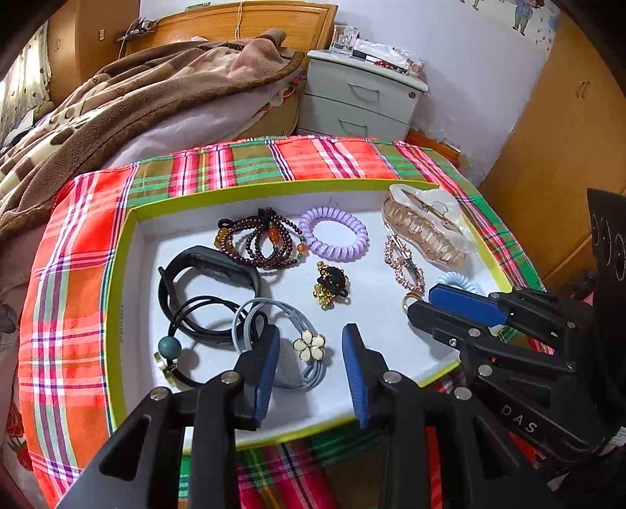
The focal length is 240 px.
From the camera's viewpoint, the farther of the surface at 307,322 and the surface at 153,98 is the surface at 153,98.
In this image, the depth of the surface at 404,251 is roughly 18.1 cm.
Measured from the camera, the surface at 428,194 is 18.6 cm away.
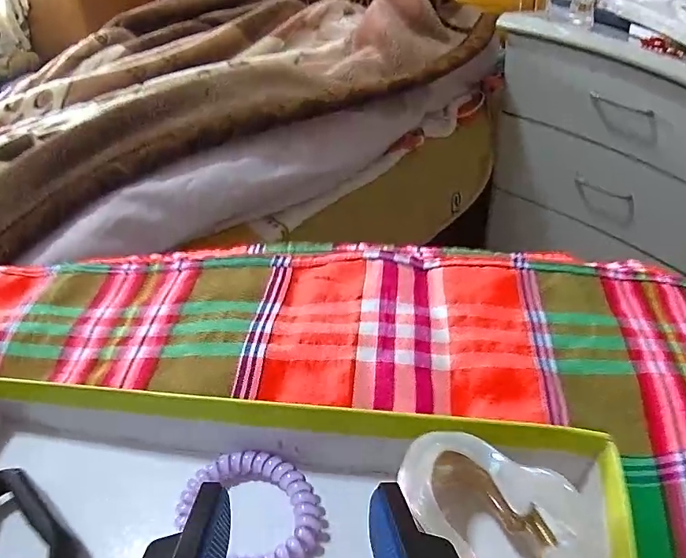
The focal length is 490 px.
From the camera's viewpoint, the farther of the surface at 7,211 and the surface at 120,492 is the surface at 7,211.
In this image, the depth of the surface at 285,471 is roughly 16.4 cm.
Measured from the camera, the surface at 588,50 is 57.7 cm away.
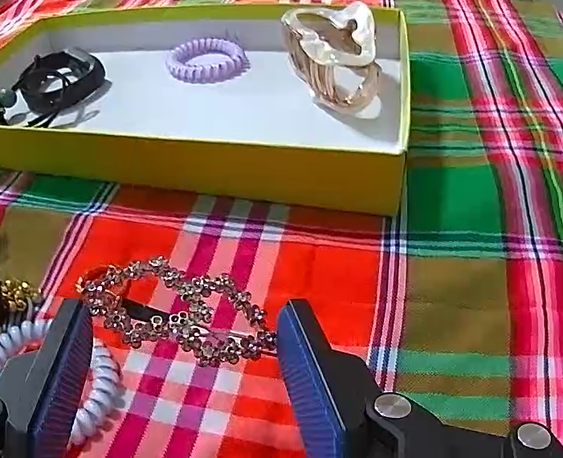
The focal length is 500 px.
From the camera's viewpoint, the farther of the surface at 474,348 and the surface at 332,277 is the surface at 332,277.
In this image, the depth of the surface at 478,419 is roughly 14.7 cm.
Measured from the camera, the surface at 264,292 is 18.5 cm away.
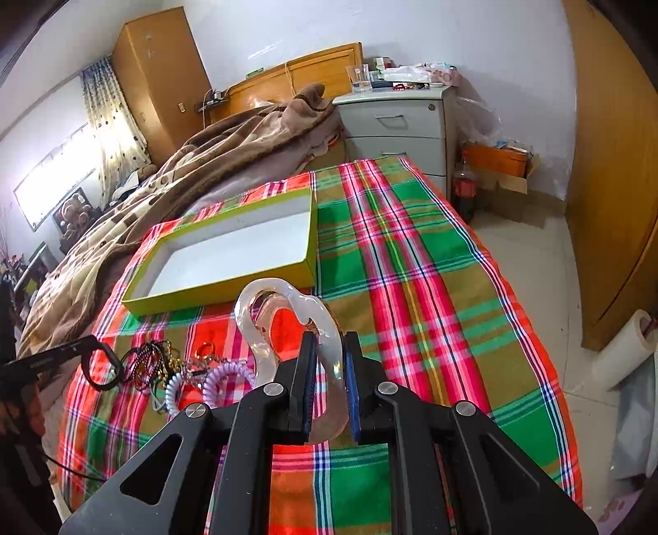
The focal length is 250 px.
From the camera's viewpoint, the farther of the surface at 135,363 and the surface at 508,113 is the surface at 508,113.
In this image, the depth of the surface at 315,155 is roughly 84.5 cm.
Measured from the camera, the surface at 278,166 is 71.3 cm away.
